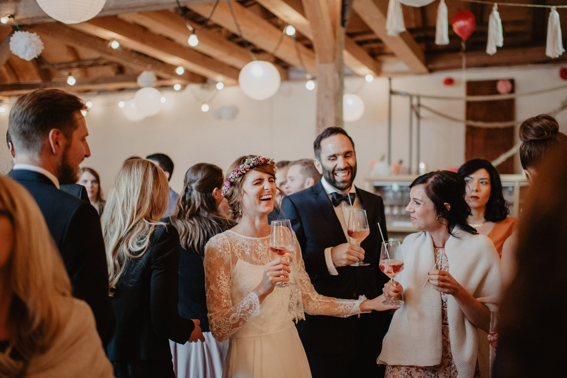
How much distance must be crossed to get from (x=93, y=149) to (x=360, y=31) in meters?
6.11

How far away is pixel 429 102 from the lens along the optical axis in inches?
288

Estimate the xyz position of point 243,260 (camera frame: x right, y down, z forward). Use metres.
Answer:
(-0.16, 0.29, 1.86)

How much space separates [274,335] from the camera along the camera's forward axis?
184cm

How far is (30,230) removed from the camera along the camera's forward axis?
32.2 inches

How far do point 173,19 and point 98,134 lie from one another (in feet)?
15.5

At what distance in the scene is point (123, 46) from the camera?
6.74 metres

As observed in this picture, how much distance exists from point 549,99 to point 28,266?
7.51 m

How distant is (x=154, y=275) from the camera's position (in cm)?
170

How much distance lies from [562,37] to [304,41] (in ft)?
11.9

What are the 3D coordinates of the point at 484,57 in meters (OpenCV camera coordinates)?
(3.06, -2.00, 6.88)

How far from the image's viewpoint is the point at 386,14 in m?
4.95

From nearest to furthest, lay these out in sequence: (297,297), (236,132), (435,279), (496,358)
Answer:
(496,358), (435,279), (297,297), (236,132)

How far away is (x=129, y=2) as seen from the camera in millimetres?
4410

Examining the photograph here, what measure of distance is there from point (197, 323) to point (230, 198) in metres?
0.56

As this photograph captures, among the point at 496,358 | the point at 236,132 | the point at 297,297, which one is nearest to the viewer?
the point at 496,358

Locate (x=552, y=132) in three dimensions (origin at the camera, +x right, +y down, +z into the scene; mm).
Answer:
(1014, -211, 1701)

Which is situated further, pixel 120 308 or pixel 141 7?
pixel 141 7

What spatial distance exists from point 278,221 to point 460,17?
12.7 feet

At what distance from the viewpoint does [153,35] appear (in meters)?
6.30

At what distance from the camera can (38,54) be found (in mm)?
4242

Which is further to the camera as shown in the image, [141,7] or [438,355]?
[141,7]

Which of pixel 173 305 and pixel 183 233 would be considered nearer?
pixel 173 305
